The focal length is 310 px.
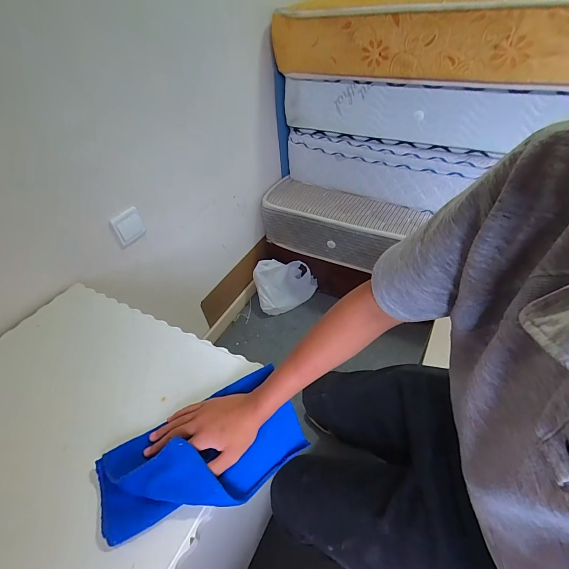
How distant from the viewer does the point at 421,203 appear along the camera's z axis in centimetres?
121.0

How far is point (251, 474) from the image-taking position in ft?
1.52

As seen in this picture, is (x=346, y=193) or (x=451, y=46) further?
(x=346, y=193)

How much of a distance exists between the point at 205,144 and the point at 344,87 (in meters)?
0.55

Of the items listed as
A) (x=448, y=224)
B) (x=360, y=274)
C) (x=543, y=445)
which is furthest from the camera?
(x=360, y=274)

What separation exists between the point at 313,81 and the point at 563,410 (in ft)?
4.13

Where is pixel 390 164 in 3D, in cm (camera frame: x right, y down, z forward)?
(39.9, -45.2, 117.4)

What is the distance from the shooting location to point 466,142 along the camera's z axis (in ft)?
3.59

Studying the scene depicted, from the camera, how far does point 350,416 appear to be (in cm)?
59.4

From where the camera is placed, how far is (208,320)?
133.3cm

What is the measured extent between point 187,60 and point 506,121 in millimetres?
1055

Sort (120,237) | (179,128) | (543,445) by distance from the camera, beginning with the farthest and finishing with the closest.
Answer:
(179,128) → (120,237) → (543,445)

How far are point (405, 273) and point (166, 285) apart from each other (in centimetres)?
105.3

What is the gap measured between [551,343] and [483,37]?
1053 mm

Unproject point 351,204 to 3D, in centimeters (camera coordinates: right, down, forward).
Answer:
(28.5, -34.0, 132.2)

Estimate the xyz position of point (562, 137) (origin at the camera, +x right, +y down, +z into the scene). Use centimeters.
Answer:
(18.4, -9.7, 20.6)

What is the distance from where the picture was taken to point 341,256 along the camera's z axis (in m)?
1.32

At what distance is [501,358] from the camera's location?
0.25 m

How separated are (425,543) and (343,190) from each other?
124.0cm

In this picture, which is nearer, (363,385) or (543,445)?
(543,445)

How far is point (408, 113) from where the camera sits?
1.05 m

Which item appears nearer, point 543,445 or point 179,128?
point 543,445

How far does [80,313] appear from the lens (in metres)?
0.70
